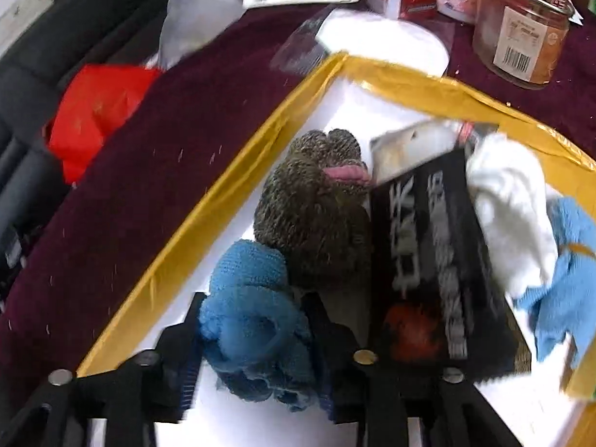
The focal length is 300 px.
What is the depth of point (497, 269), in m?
0.078
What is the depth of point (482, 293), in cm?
7.3
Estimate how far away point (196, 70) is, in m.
0.240
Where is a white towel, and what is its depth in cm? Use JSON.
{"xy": [506, 181], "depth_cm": 8.3}
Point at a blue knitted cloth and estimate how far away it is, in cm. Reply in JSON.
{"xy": [256, 334], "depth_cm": 8.8}
